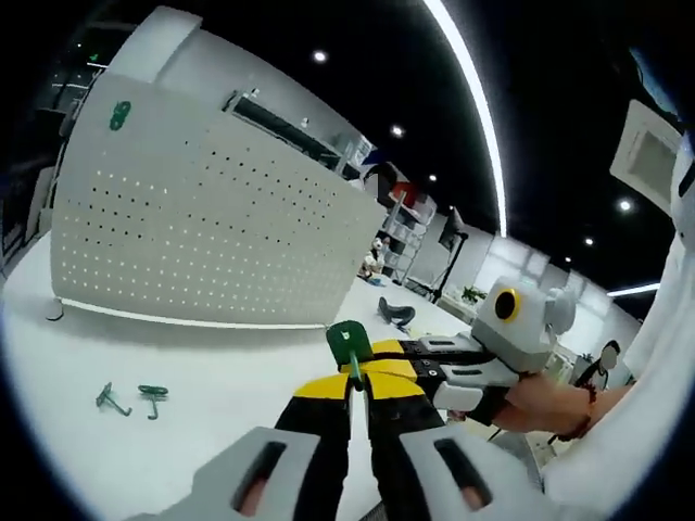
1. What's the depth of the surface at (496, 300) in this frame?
Maybe 163 mm.
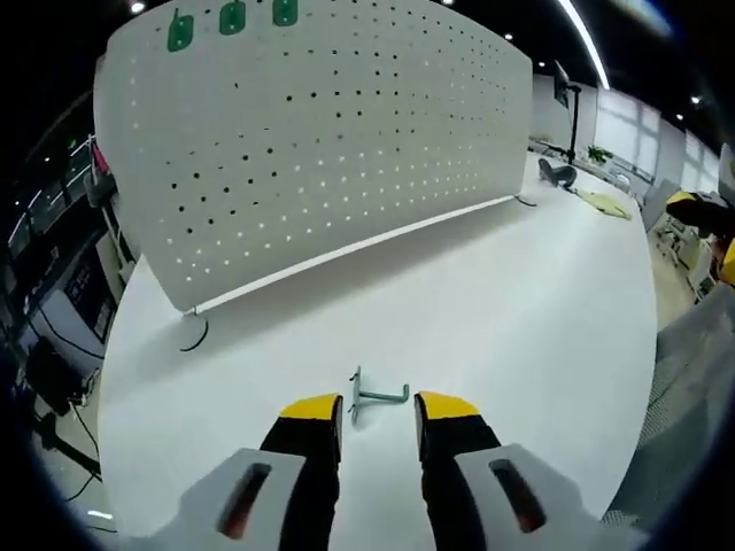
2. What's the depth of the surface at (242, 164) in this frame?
Maybe 190 mm.
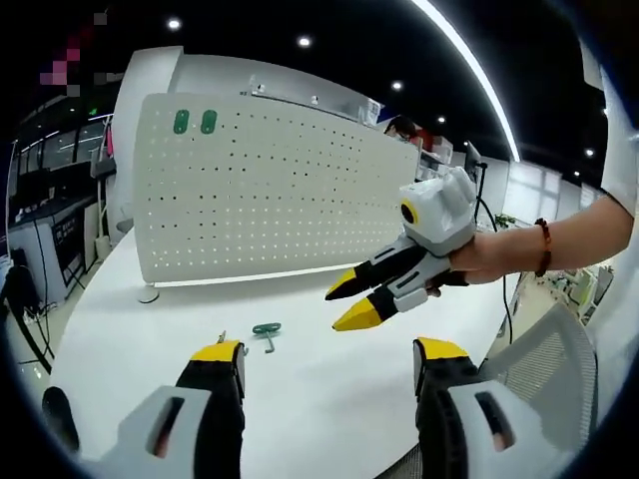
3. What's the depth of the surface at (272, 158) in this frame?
Maybe 370 mm.
